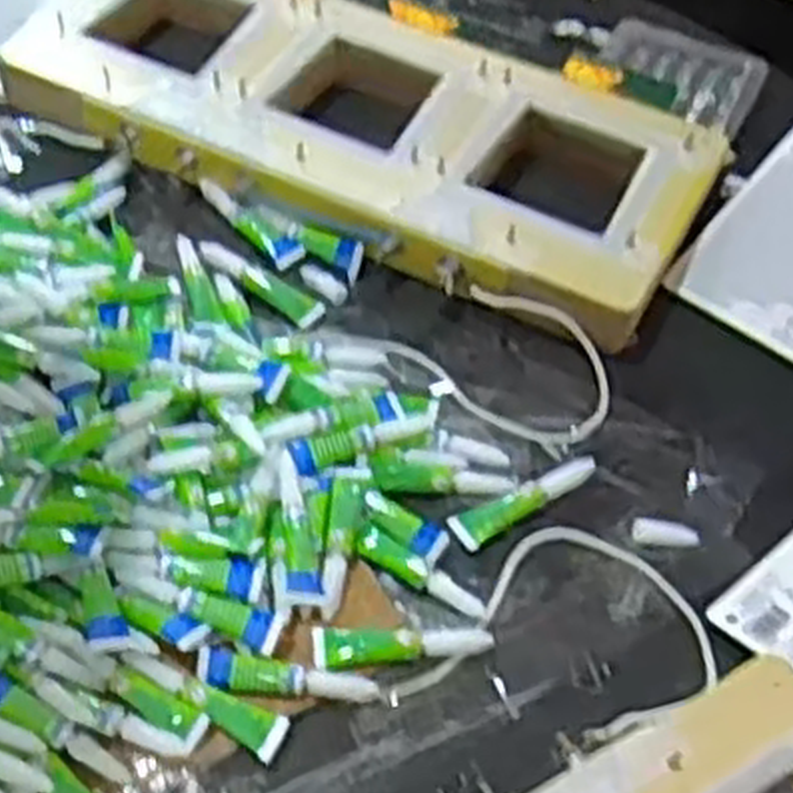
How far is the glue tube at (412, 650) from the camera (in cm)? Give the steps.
Opposite edges: (311, 649), (490, 649)
Real span ≈ 8.4 cm
Apparent span = 490 − 311 = 179 px
Focal length ≈ 1190 px
Depth = focal length × real span / apparent span = 1190 × 8.4 / 179 = 55.8 cm
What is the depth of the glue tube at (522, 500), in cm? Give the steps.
Opposite edges: (454, 539), (597, 468)
Real span ≈ 8.2 cm
Apparent span = √((597 − 454)² + (539 − 468)²) = 160 px
Depth = focal length × real span / apparent span = 1190 × 8.2 / 160 = 61.0 cm
